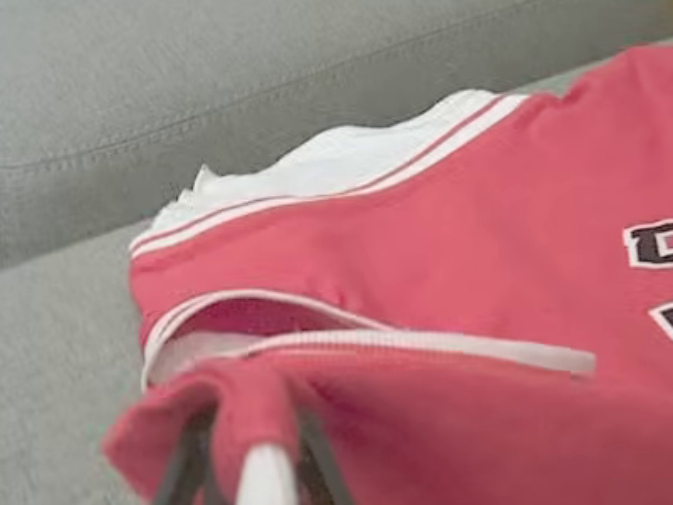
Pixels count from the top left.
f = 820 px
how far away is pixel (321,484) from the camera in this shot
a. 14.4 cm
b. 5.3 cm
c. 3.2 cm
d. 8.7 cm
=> d
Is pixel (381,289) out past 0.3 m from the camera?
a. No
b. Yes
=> a
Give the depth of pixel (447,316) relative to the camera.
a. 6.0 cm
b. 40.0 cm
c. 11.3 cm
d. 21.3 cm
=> d
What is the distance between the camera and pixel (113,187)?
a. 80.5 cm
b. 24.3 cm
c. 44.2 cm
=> c
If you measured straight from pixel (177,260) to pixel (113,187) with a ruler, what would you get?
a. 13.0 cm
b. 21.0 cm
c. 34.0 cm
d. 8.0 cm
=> b
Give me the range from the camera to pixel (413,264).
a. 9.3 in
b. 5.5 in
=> a
